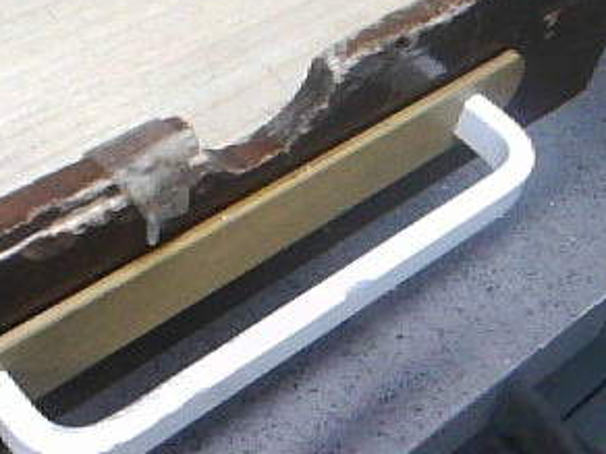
### Depth reading at the spot at (169,191)?
Approx. 8.7 inches

### Along the camera's depth axis, how much farther is the spot at (438,338) than the spot at (117,297)?
Approx. 7.7 inches

### How far into the scene is the white bar handle at (270,338), counting from the camera?
Approx. 9.2 inches

### Work out whether the spot at (530,452) or the spot at (194,258) is the more distant one.
The spot at (194,258)

### What's the depth to the spot at (252,52)?
Approx. 13.7 inches

